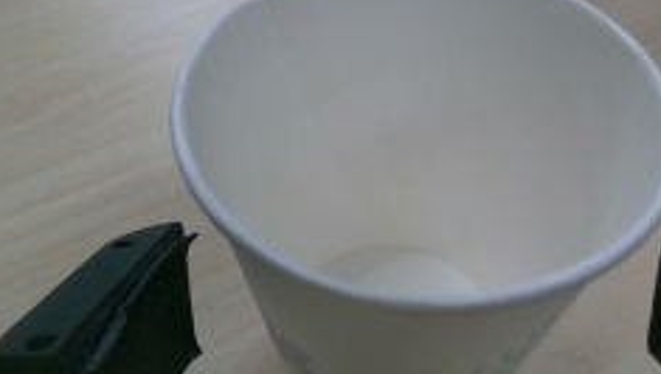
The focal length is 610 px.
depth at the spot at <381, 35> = 0.118 m
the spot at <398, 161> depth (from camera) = 0.140 m
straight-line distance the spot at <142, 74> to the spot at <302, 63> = 0.119 m
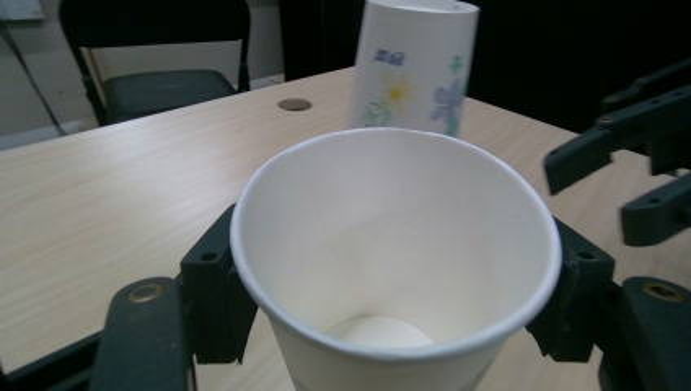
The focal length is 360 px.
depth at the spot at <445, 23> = 0.153 m
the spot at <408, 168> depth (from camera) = 0.097 m
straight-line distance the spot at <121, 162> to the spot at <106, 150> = 0.033 m
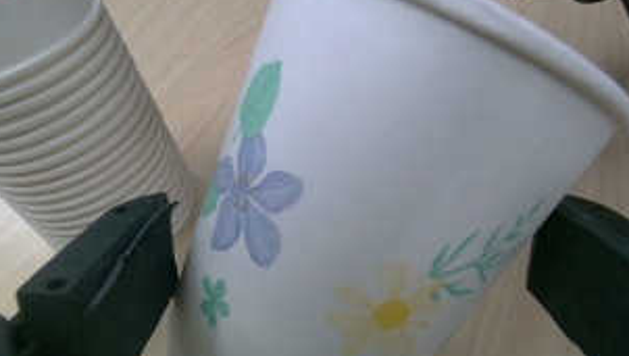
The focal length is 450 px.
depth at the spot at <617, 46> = 0.261 m
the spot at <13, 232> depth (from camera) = 0.227 m
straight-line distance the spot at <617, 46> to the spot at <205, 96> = 0.245 m
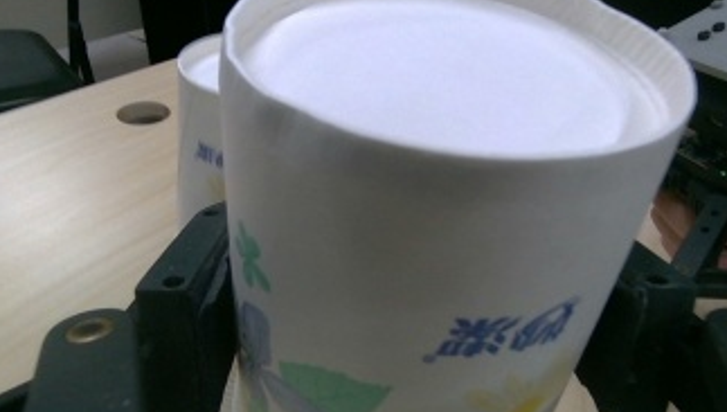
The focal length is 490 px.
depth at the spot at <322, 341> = 0.060 m
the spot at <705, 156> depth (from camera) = 0.229 m
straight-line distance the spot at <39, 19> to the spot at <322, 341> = 1.663 m
